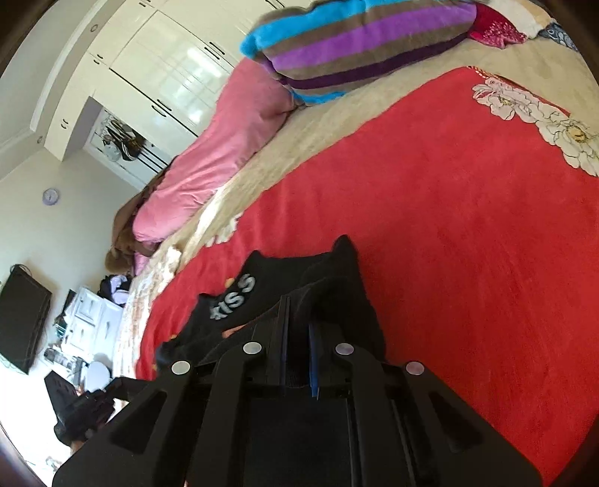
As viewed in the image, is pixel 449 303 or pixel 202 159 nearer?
pixel 449 303

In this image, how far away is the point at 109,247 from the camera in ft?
6.191

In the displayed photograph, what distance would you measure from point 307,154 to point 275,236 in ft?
0.634

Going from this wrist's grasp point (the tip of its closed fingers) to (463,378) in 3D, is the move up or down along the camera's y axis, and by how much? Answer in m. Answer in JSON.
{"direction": "down", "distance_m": 0.045}

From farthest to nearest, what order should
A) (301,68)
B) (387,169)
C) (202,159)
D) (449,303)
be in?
1. (202,159)
2. (301,68)
3. (387,169)
4. (449,303)

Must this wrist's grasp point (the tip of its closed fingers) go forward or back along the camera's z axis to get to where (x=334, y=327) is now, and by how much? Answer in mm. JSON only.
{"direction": "back", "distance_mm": 32}

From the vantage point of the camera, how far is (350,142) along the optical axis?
30.1 centimetres

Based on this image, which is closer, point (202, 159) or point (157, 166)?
point (202, 159)

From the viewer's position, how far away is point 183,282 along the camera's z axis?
43.3 centimetres

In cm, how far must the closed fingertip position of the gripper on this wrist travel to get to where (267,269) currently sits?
12.4

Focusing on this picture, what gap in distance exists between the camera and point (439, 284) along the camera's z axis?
141 millimetres

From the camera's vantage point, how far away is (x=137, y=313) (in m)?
0.658

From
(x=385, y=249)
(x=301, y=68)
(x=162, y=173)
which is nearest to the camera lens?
(x=385, y=249)

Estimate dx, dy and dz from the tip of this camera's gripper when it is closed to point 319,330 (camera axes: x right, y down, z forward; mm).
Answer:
(8, 0, -35)

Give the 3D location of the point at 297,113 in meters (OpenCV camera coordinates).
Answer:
(-0.001, -0.396, 0.602)

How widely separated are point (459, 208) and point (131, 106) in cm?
282.3

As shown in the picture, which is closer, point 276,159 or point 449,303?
point 449,303

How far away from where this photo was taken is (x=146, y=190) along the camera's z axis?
0.918 m

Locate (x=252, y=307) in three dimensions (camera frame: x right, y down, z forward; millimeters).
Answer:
(-49, 66, 242)

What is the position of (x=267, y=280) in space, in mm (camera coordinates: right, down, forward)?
(-32, 36, 242)

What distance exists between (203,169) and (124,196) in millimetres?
2872

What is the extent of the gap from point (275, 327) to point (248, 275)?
17.2 centimetres

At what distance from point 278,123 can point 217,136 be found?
0.178m

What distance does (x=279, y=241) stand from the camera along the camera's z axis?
0.283m

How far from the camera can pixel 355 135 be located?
1.010ft

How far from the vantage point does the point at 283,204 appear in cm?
31.7

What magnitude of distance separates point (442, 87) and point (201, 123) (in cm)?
241.8
